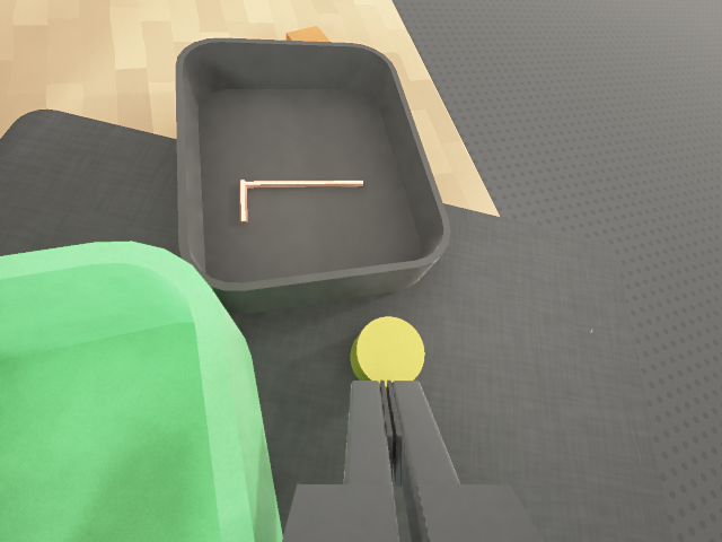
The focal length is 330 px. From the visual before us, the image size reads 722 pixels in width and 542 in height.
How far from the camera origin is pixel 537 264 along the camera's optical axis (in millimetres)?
222

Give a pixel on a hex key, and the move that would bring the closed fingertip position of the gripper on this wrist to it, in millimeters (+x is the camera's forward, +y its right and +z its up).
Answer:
(287, 184), offset (60, -56, 108)

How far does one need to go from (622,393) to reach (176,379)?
0.244 metres

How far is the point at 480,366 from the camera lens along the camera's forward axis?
18.7 centimetres

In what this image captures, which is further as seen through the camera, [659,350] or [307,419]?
[659,350]

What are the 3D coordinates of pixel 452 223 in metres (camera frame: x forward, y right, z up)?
(0.223, 0.062, 0.032)

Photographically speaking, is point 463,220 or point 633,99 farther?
point 633,99

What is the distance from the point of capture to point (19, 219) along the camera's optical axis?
6.85 inches

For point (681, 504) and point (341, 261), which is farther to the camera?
point (681, 504)

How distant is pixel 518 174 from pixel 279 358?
1.346 metres

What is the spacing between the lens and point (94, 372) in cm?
15.1

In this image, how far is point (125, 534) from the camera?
13.1 centimetres

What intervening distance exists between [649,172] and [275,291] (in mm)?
1844

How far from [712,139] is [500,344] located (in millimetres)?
2239

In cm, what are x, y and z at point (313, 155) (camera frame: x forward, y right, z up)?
(22.1, -3.2, 7.7)

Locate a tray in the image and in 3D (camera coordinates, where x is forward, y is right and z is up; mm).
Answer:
(292, 139), at (223, -46, 88)

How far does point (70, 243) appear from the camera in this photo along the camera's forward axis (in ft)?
0.570

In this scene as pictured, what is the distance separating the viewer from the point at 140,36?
0.785 ft

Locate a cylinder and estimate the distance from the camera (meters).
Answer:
(387,351), 0.160 meters

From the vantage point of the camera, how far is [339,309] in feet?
0.609
